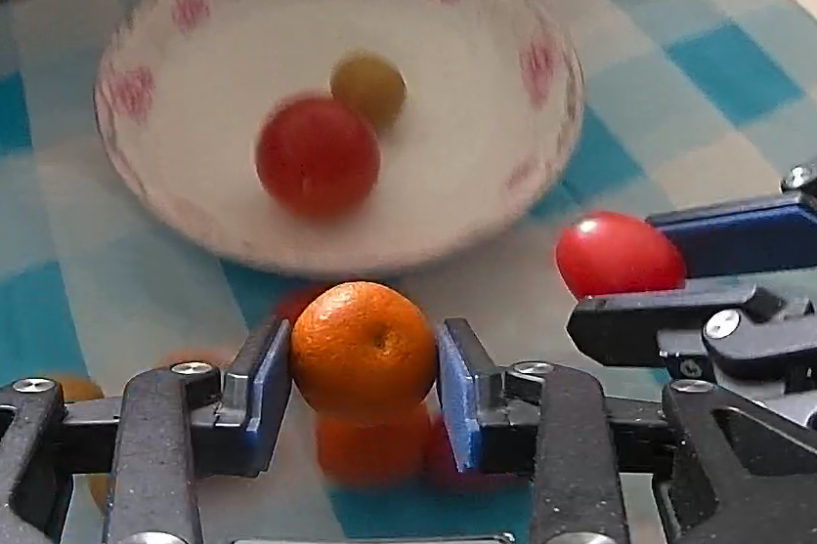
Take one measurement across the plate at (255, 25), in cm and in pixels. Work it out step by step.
Real size ~ 18.1 cm
Edges: (98, 75), (579, 131)
Size in the image = sqrt((579 - 98)**2 + (131 - 75)**2) = 484 px
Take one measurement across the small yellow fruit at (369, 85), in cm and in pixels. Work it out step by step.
Real size ~ 2.9 cm
Edges: (339, 63), (401, 109)
Size in the image = sqrt((401 - 339)**2 + (109 - 63)**2) = 77 px
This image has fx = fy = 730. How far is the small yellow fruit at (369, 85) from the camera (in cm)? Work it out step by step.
Distance = focal length * real size / size in the image = 730 * 2.9 / 77 = 27.5 cm
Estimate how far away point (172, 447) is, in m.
0.083
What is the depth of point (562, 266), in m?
0.176
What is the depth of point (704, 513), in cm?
6.5
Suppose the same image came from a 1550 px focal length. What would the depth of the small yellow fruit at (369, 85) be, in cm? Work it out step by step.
Distance = focal length * real size / size in the image = 1550 * 2.9 / 77 = 58.4 cm
